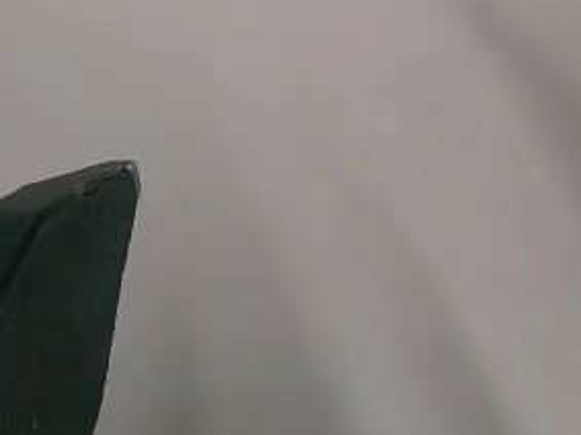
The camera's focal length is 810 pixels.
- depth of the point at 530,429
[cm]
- The point at 530,429 sits about 19.7 centimetres away.
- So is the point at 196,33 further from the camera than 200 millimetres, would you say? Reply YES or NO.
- YES.
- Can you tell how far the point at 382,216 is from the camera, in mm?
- About 240 millimetres.
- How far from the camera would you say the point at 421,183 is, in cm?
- The point at 421,183 sits about 25.1 centimetres away.
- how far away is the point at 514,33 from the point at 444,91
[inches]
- Roughly 2.0 inches in a straight line.
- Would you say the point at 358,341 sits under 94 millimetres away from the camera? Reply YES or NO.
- NO.
